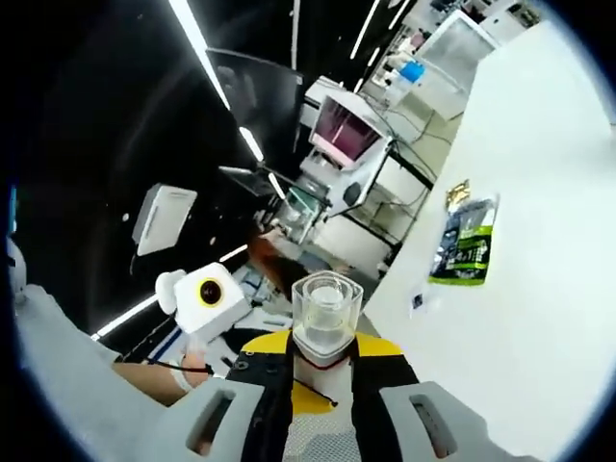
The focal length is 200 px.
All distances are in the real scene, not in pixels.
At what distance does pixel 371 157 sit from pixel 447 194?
1.126 feet

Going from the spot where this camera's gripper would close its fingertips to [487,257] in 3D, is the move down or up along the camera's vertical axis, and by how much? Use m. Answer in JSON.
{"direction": "up", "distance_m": 0.035}

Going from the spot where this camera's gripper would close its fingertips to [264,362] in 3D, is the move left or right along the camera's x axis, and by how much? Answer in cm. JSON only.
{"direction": "left", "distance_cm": 3.4}

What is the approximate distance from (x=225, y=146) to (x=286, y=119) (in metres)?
2.777

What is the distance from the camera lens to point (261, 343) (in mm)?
84

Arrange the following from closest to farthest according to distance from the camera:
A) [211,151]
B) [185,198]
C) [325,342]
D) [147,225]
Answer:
[325,342]
[147,225]
[185,198]
[211,151]

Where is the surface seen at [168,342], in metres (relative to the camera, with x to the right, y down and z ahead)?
(-3.466, 2.290, 3.254)

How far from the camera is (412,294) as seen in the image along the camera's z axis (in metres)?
0.316

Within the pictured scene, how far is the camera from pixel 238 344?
0.162 metres

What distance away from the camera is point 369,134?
56.8cm

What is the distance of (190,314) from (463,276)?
319 millimetres

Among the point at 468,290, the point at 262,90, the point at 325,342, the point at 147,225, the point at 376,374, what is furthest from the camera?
the point at 147,225

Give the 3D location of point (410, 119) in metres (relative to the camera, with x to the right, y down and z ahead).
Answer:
(1.547, -2.112, 2.826)

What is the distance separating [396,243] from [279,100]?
1504mm

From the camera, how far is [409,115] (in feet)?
9.197

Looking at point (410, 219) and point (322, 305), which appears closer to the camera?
point (322, 305)

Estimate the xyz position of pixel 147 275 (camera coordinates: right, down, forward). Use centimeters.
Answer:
(-284.6, 55.9, 241.2)

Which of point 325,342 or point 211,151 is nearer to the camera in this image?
point 325,342

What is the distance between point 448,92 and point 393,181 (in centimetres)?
157.1

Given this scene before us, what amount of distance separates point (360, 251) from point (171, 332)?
4.679m

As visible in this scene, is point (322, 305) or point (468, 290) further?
point (468, 290)

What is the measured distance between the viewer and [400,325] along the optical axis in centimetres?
29.5

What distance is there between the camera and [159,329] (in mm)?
3193

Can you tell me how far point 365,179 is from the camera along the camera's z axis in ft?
1.864

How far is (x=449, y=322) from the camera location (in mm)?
209

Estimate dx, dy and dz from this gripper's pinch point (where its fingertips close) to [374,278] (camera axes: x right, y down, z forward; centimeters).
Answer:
(48.8, 28.8, 170.1)

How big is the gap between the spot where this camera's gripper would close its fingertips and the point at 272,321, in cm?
8.0
